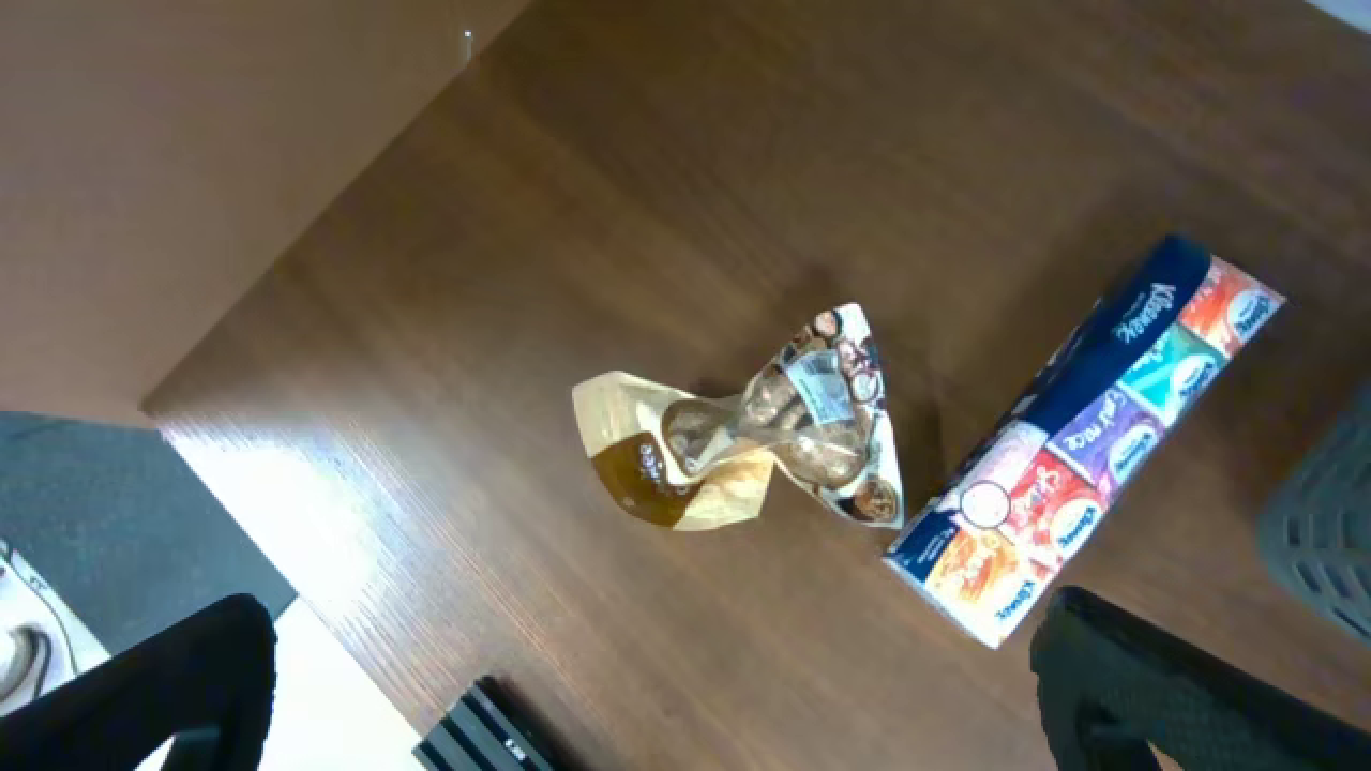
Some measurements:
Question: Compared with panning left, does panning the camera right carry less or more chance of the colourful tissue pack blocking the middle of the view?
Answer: More.

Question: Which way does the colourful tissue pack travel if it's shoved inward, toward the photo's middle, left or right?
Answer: Left.

